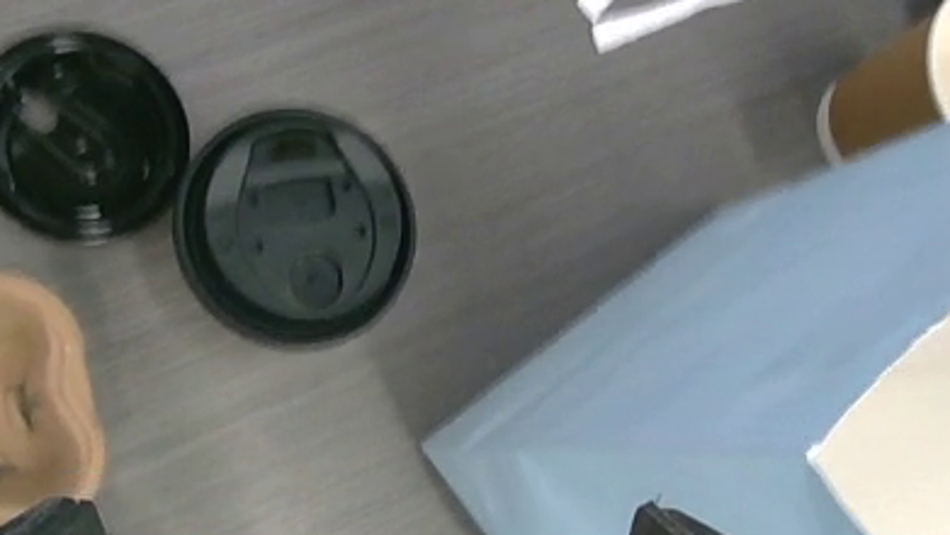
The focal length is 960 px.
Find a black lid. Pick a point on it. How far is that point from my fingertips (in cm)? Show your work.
Where the fingertips would meet: at (364, 518), depth ≈ 14.9 cm
Black lid: at (292, 222), depth ≈ 33.8 cm
Ahead = object depth - fingertip depth = 33.8 - 14.9 = 18.9 cm
Right of the fingertips ≈ -3.0 cm
Down from the fingertips ≈ -8.2 cm
Straight-line distance = √(ahead² + right² + down²) = √(18.9² + (-3.0)² + (-8.2)²) = 20.8 cm
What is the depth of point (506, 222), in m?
0.470
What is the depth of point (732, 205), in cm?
50.5
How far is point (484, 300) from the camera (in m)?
0.465
